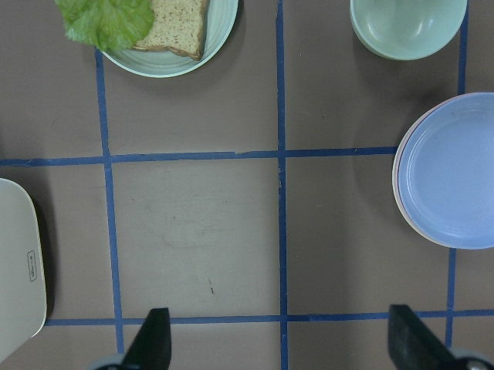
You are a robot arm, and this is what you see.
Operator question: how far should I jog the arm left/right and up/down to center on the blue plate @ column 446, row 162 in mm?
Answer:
Right 252 mm and up 53 mm
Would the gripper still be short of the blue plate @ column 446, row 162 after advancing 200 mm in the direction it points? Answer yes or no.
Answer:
Yes
